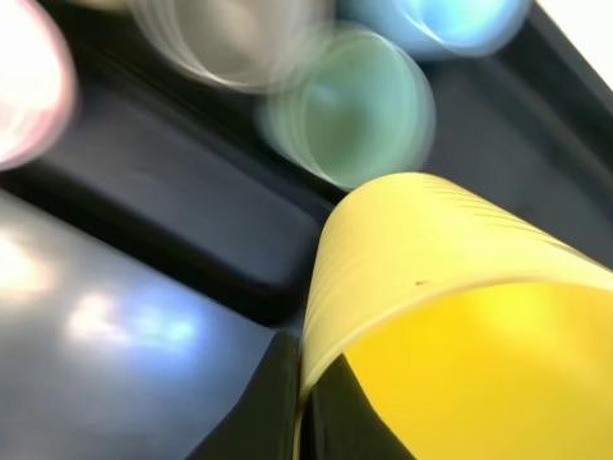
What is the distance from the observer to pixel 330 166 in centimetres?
29.3

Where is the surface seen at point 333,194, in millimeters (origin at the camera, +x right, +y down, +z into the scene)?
(19, -25, 301)

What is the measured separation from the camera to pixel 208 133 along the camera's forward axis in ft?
0.865

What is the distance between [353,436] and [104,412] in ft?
0.871

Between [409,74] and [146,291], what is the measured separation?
0.780ft

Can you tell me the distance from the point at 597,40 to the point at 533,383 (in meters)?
0.293

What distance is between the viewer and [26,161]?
0.745ft

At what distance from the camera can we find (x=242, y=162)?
0.275 metres

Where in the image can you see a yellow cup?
(457, 294)

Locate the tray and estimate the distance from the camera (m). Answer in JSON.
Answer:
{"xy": [157, 173], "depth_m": 0.255}

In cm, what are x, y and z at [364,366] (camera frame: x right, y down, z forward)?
(1.8, 4.3, 13.2)

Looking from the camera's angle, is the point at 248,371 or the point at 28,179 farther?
the point at 248,371

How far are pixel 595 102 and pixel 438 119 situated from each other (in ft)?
0.397

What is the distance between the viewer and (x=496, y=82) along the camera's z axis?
13.29 inches

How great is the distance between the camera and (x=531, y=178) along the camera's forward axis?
37.6 centimetres

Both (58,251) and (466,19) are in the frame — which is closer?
(58,251)

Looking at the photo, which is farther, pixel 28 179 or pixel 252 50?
pixel 252 50

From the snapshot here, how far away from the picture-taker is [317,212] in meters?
0.301

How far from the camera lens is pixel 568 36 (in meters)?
0.306
